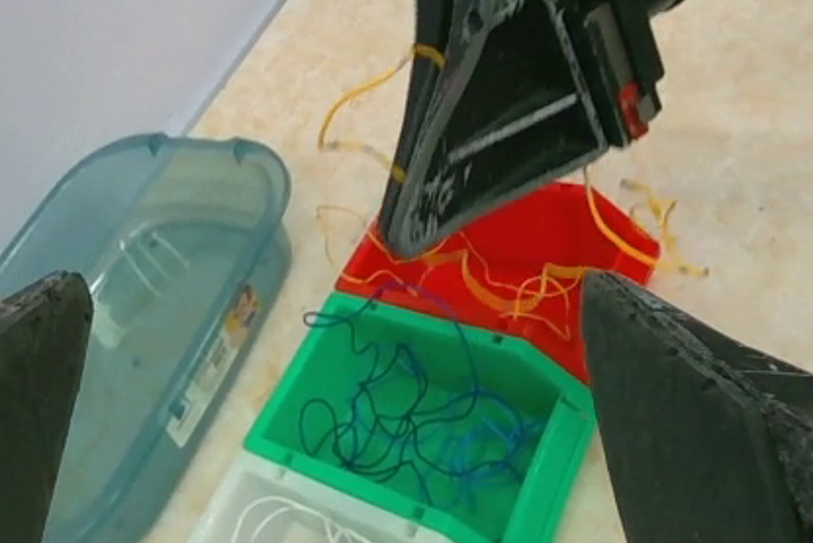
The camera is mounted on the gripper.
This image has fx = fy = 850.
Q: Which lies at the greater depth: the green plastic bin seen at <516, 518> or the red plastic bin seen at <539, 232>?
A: red plastic bin
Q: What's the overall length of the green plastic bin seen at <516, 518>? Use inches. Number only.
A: 7.2
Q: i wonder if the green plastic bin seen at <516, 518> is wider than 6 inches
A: No.
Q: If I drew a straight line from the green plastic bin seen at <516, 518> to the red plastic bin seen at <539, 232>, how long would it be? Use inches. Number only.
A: 8.0
